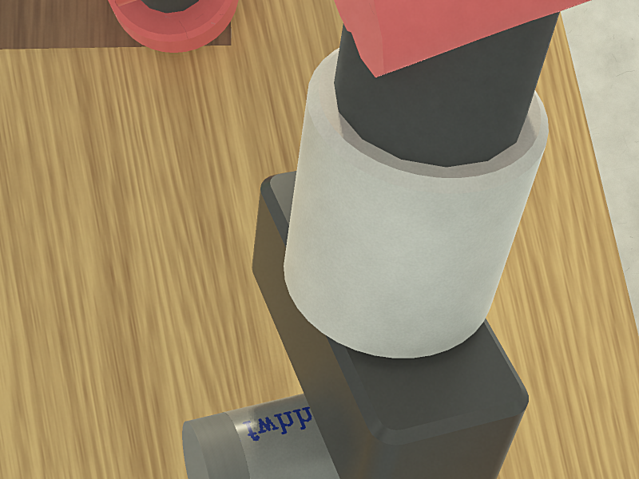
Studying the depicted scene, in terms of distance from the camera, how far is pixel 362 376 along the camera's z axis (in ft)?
1.223

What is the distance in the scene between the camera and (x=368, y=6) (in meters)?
0.273

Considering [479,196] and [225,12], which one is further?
[225,12]

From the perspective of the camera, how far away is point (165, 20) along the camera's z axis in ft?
2.798

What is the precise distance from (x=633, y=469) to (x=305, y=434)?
469 millimetres

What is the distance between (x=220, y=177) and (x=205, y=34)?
0.343 ft

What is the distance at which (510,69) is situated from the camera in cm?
30.4

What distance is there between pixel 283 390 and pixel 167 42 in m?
0.265

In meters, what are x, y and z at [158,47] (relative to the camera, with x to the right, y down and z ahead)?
(-0.119, -0.141, 0.872)

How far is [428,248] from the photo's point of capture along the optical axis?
0.338 m

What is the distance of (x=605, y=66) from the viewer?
5.079ft

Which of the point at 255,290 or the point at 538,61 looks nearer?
the point at 538,61

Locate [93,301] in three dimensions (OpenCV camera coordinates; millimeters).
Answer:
(-164, 45, 861)

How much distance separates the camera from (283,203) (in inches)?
16.57

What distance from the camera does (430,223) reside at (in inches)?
13.01

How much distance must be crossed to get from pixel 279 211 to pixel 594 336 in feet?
1.626

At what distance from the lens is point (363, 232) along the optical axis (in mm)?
339

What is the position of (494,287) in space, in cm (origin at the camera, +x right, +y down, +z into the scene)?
(5.6, 1.5, 37.7)

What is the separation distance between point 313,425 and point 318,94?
0.157 m

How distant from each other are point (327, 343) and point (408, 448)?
4.5cm
